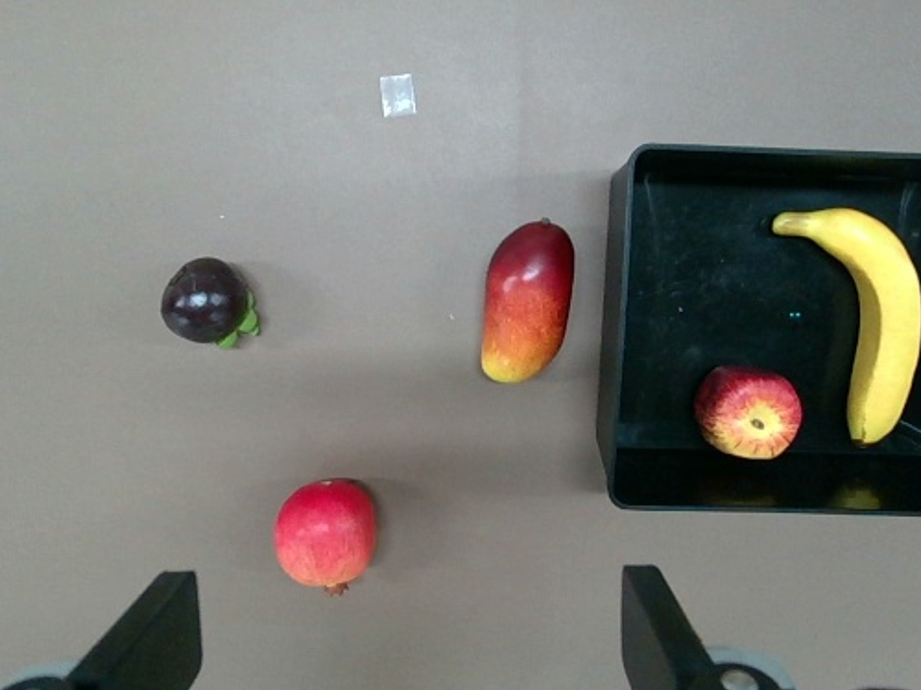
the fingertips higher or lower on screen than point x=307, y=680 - higher
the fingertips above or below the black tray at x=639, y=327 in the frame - below
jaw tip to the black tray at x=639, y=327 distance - 0.429 metres
